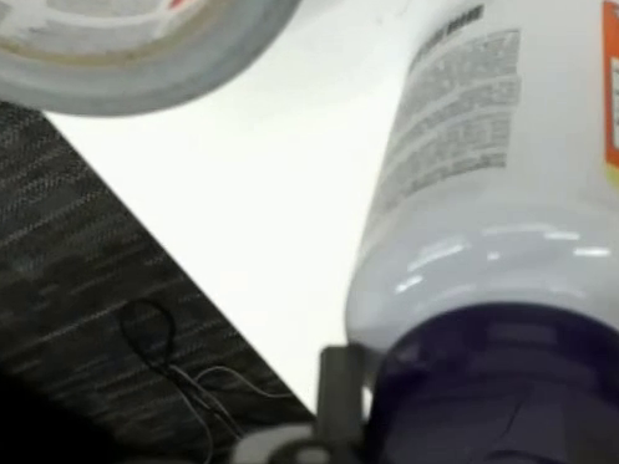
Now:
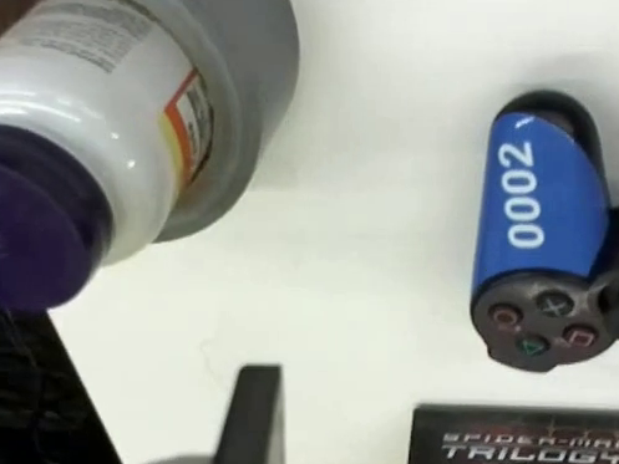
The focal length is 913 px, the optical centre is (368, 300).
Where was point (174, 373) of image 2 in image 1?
hidden
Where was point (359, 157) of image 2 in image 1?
out of view
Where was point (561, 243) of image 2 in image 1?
out of view
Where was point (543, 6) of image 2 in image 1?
out of view
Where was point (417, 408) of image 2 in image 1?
out of view
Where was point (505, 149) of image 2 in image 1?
out of view
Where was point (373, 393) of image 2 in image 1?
out of view
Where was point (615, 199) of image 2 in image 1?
out of view
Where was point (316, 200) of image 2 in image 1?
out of view
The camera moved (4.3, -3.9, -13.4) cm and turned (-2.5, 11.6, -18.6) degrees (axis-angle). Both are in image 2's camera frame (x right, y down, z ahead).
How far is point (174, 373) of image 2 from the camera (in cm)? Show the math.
Same point in image 1: hidden, so can't triangulate
Depth by eye ≈ 40.6 cm
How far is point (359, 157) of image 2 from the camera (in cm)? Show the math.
Same point in image 1: out of view, so can't triangulate
Depth by eye ≈ 31.6 cm
